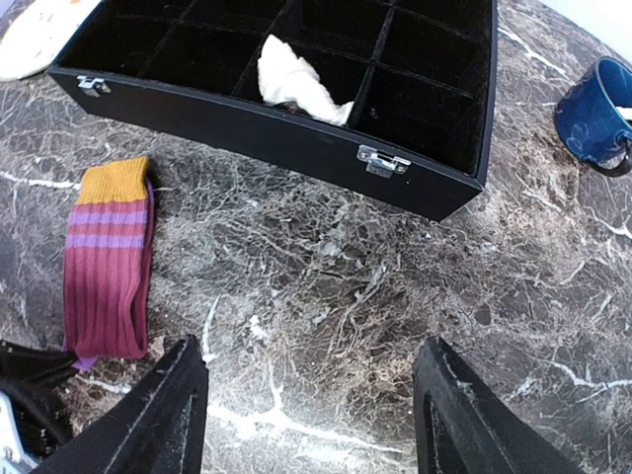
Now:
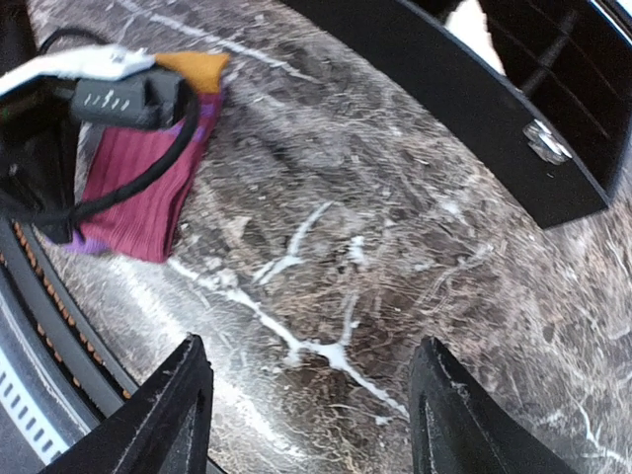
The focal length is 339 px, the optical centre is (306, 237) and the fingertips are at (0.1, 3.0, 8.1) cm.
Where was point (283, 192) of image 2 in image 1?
[180, 303]
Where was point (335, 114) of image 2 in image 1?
[195, 213]
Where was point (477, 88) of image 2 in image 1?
[295, 137]
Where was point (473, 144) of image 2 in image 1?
[329, 177]
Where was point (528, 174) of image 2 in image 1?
[390, 186]
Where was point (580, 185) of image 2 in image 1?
[439, 180]
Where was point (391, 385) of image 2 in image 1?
[336, 425]
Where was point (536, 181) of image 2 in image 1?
[401, 188]
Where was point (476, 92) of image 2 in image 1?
[296, 140]
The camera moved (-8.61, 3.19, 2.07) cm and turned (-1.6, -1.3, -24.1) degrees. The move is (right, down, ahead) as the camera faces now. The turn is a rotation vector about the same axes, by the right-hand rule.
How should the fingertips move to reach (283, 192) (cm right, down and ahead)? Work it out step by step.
In image 1: (180, 303)
Lens distortion: too large to triangulate
Depth ~ 22.3 cm
Right of the camera = (x - centre x) * depth / focal length = (283 - 306) * 22.3 / 339 = -1.5 cm
Down from the camera = (y - centre y) * depth / focal length = (192 - 237) * 22.3 / 339 = -3.0 cm
From the fingertips = (right, down, depth) - fingertips = (-1.5, -3.0, 22.3) - (0.1, 3.0, 8.1) = (-1.6, -6.0, 14.2) cm
Between the fingers? no
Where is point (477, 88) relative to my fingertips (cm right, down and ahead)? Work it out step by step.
In image 1: (295, 137)
Lens distortion: too large to triangulate
Depth ~ 18.6 cm
Right of the camera ~ 11.1 cm
Down from the camera ~ -9.7 cm
From the fingertips = (right, down, depth) - fingertips = (11.1, -9.7, 18.6) - (0.1, 3.0, 8.1) = (11.0, -12.7, 10.5) cm
Between the fingers? no
